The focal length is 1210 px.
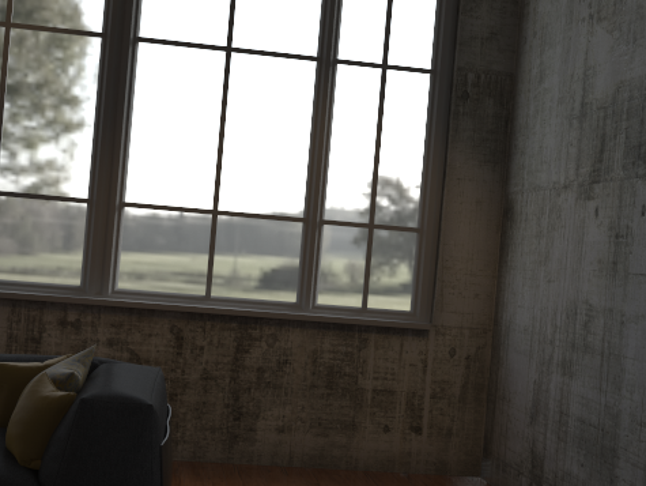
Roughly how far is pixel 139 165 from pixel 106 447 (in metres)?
3.69

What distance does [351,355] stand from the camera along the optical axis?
771 cm

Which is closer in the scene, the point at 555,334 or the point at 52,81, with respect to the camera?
the point at 555,334

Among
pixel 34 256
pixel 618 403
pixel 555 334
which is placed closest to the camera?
pixel 618 403

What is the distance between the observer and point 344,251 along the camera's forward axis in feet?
25.5

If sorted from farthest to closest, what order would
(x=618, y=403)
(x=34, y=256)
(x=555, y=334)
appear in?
(x=34, y=256), (x=555, y=334), (x=618, y=403)

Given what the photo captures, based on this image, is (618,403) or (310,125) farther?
(310,125)

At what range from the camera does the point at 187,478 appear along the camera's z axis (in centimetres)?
703

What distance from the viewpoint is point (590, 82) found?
6399mm

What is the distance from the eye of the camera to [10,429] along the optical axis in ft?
14.3

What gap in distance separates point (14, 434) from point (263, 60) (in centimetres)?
391

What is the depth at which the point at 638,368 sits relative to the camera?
17.9 feet

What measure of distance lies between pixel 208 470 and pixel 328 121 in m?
2.31

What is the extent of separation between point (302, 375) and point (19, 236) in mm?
1960

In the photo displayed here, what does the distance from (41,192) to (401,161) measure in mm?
2286

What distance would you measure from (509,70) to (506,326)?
1677 mm

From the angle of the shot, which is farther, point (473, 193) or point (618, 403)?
point (473, 193)

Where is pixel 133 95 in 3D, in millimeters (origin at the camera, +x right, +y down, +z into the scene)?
(-1182, -920, 7588)

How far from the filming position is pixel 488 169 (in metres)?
7.83

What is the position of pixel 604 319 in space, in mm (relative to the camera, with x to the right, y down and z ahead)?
(1392, 377, 5921)

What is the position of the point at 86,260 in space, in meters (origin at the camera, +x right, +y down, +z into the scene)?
(-1.47, 0.11, 7.54)

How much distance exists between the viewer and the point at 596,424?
591 centimetres

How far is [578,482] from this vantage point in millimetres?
6081
